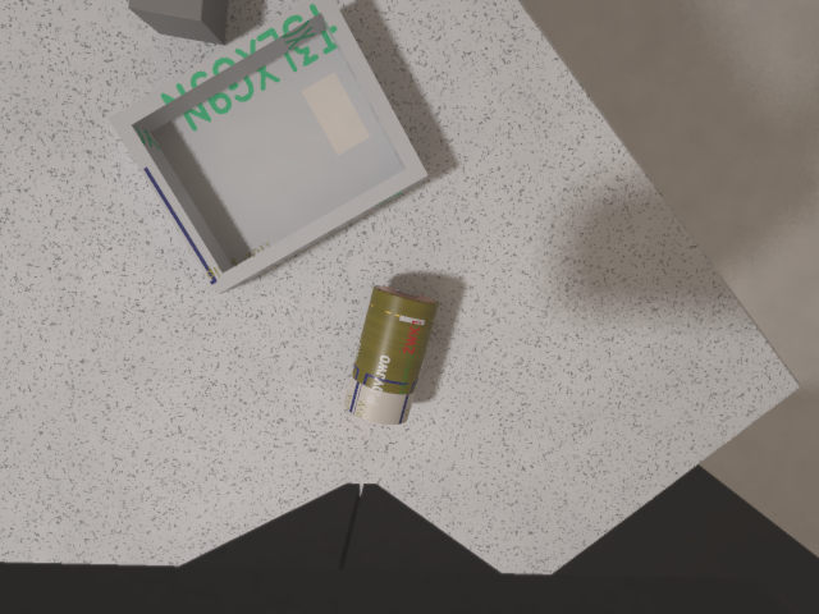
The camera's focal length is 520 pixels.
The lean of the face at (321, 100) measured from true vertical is 90°.
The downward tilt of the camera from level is 81°.
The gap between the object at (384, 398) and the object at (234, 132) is 0.033 metres.
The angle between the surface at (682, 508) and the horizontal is 90°.
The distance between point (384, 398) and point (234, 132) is 0.145 metres.
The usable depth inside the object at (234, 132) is 0.018 metres.
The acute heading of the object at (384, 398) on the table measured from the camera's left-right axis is 75°.
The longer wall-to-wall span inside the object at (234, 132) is 0.097 metres.
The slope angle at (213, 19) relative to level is 90°.
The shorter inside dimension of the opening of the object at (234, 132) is 0.075 metres.
